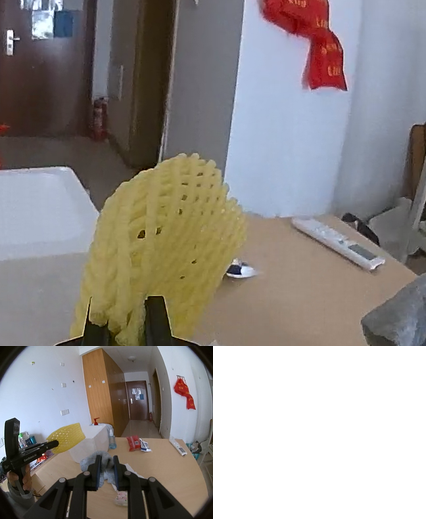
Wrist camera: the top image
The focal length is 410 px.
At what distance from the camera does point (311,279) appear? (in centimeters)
57.7 centimeters.
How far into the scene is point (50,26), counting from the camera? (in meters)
3.573 meters.
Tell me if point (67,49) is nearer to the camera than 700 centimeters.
Yes.
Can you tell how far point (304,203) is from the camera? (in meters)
2.172 meters.
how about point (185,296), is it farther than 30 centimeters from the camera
No.
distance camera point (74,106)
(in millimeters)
3934 millimeters.
